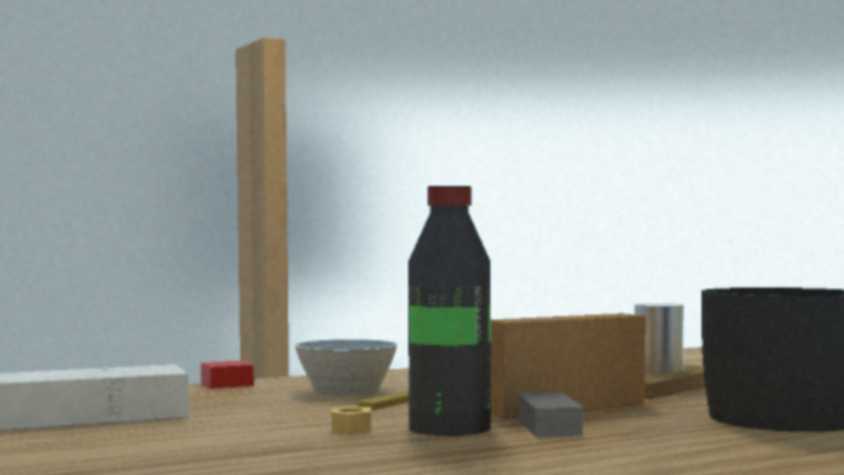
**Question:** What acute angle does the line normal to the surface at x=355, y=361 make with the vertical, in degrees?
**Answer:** 70

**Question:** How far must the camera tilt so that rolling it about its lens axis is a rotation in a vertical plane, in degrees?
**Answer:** 1

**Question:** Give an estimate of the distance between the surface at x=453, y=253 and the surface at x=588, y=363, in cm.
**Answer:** 16.1

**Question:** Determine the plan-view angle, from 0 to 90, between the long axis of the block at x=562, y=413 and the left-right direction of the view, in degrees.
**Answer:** 85

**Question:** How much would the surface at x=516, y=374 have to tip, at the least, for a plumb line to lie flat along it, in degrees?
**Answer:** 0

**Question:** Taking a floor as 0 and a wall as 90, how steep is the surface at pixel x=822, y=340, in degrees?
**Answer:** 87

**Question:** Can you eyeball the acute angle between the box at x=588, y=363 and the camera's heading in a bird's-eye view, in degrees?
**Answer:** 62

